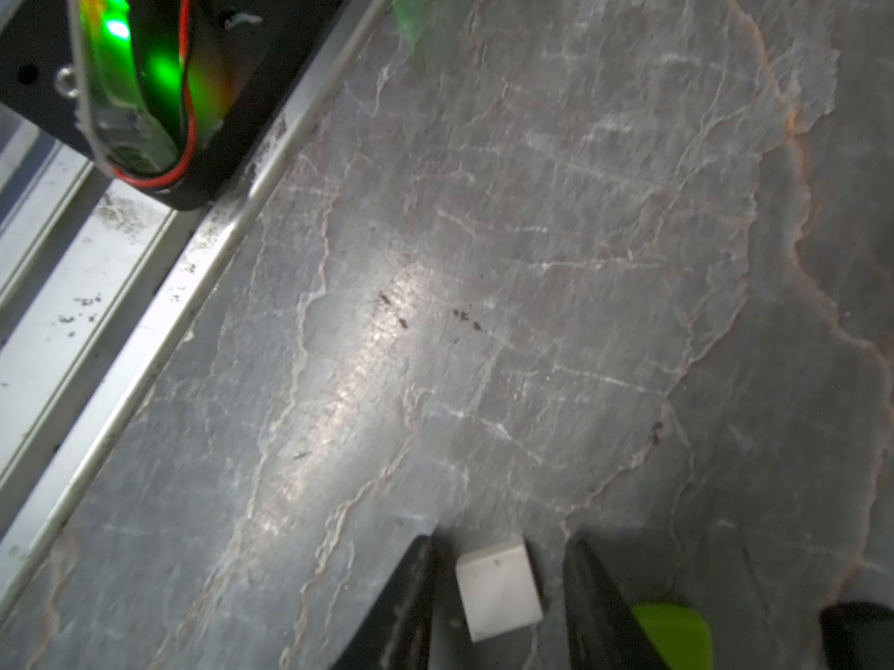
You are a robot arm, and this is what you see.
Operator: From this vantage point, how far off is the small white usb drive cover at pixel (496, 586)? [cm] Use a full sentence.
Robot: In this image, the depth of the small white usb drive cover at pixel (496, 586) is roughly 9.4 cm.
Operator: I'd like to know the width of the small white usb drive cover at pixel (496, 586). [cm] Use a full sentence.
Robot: The real-world width of the small white usb drive cover at pixel (496, 586) is close to 1.9 cm.
